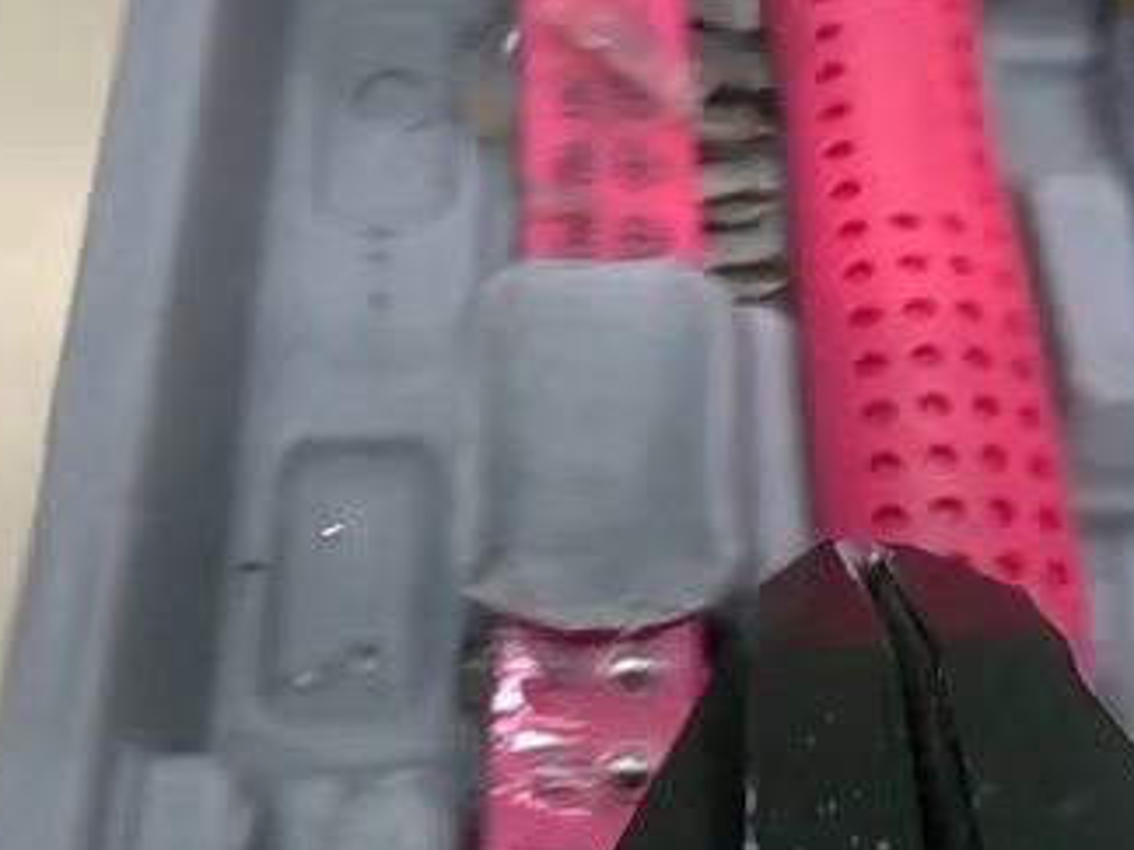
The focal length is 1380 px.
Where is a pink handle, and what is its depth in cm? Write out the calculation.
Position in the image: (908, 194)
Opposite edges: (798, 290), (1023, 254)
Apparent span = √((1023 − 798)² + (290 − 254)²) = 228 px
Physical span ≈ 2.1 cm
Depth = focal length × physical span / apparent span = 1380 × 2.1 / 228 = 12.7 cm
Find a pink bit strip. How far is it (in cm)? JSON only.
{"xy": [586, 89], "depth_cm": 12.8}
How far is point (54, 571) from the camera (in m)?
0.10
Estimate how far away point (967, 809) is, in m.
0.07
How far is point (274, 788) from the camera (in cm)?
10.7
